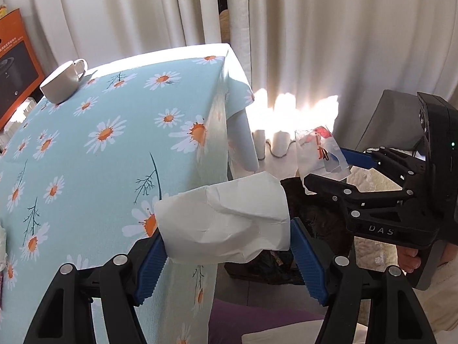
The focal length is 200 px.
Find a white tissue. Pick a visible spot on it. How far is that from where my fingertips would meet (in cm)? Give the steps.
Where the fingertips would meet: pixel (230, 221), depth: about 13.1 cm
White tissue: pixel (235, 219), depth: about 9.8 cm
Ahead = object depth - fingertip depth = 9.8 - 13.1 = -3.3 cm
Right of the fingertips: about 0.3 cm
Down from the fingertips: about -1.0 cm
Total distance = sqrt(ahead^2 + right^2 + down^2) = sqrt((-3.3)^2 + 0.3^2 + (-1.0)^2) = 3.5 cm
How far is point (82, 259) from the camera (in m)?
0.129
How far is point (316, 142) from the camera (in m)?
0.202
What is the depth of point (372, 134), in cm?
60.5
